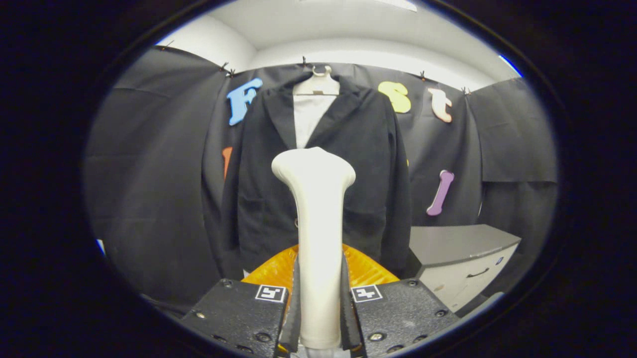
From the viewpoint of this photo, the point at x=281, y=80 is 78.5 cm away.
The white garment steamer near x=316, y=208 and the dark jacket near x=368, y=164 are 24.9 cm apart.
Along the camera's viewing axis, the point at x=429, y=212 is 76.1 cm out.
